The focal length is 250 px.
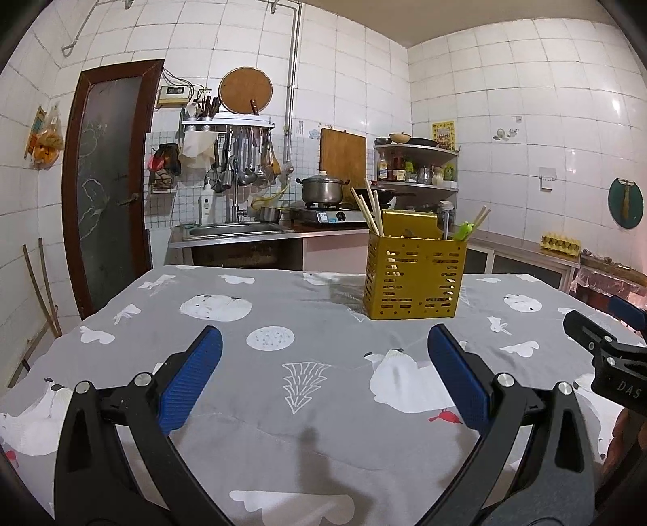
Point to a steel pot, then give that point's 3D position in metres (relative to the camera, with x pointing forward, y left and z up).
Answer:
(322,190), at (1.399, 0.007, 0.384)

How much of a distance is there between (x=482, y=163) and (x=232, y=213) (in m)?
1.948

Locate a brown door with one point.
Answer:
[107, 182]

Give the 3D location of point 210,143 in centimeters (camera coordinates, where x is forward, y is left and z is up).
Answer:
(121.5, 64.5, 64.9)

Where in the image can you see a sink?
(239,229)

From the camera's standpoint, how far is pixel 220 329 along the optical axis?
1.032ft

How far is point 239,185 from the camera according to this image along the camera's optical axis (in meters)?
1.416

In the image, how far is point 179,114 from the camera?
3.834 feet

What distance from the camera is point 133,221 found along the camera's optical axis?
3.920 ft

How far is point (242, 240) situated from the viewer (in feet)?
3.313

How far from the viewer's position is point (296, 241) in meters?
1.219

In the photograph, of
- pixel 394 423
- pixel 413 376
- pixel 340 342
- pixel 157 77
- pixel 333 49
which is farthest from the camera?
pixel 333 49

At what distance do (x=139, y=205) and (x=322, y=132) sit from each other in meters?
1.370

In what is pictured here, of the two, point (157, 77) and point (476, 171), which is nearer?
point (157, 77)

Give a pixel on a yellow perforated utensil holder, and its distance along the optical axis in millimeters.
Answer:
(415, 277), 363 millimeters

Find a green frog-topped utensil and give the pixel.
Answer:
(462, 231)

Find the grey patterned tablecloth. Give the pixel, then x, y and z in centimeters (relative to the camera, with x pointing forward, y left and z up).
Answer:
[283, 324], at (34.6, 5.7, -9.5)

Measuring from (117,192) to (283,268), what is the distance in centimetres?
115.3

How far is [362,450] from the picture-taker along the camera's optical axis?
0.492 ft

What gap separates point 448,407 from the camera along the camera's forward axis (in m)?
0.188

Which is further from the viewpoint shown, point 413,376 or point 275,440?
point 413,376

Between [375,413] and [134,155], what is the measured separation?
1.677 m

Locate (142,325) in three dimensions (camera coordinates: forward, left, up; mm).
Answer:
(282, 261, -98)
